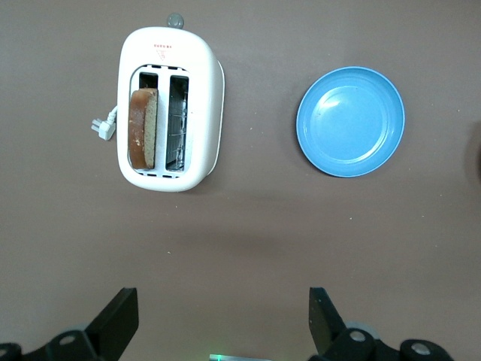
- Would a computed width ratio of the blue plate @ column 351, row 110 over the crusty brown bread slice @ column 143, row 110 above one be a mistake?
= no
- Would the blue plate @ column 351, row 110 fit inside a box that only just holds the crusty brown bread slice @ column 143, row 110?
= no
